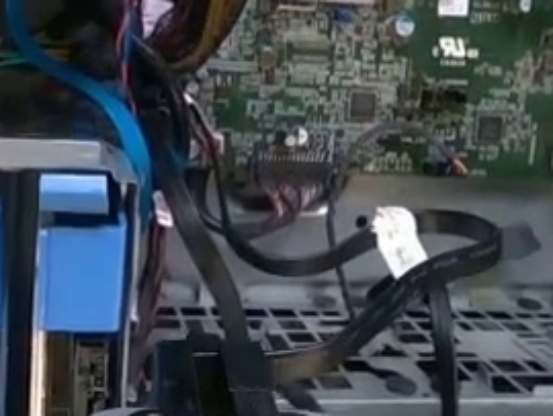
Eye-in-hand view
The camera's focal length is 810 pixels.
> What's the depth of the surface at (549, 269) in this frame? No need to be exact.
Along the camera's viewing axis, the surface at (549, 269) is 40 centimeters out.
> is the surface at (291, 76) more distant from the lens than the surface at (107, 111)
yes
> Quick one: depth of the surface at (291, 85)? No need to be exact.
The depth of the surface at (291, 85) is 34 centimeters.
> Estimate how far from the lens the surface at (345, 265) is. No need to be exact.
From where the picture was taken, the surface at (345, 265) is about 37 centimeters away.
